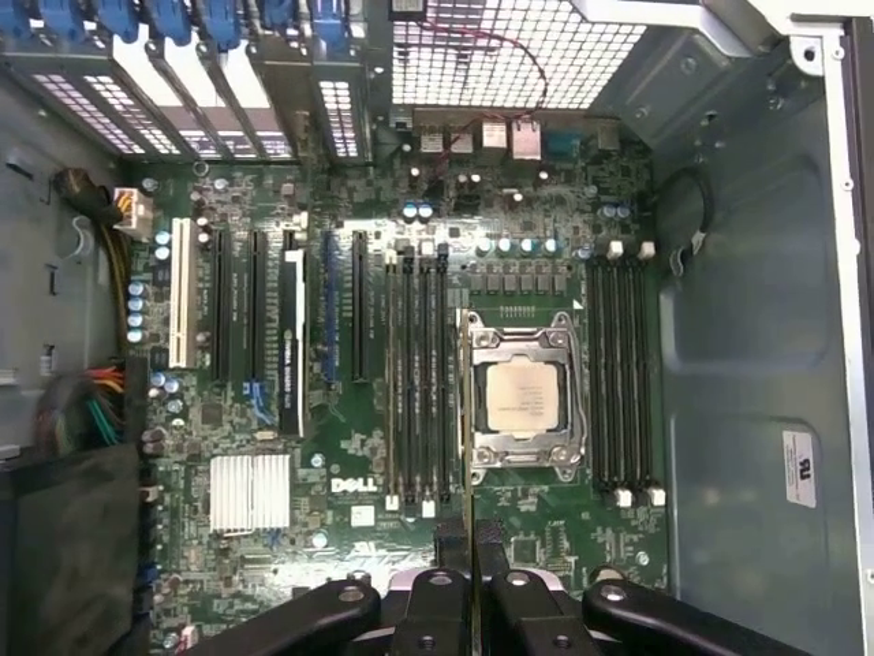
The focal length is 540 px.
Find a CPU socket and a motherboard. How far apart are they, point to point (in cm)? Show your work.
CPU socket: pixel (526, 388), depth ≈ 32.3 cm
Motherboard: pixel (399, 347), depth ≈ 32.6 cm
Offset in the image plane ≈ 8.0 cm
Depth offset = 32.6 - 32.3 = 0.3 cm
Total distance = √(offset in the image plane² + depth offset²) = √(8.0² + 0.3²) = 8.0 cm
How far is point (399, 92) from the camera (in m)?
0.286
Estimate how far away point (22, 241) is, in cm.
23.6
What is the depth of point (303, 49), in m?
0.222
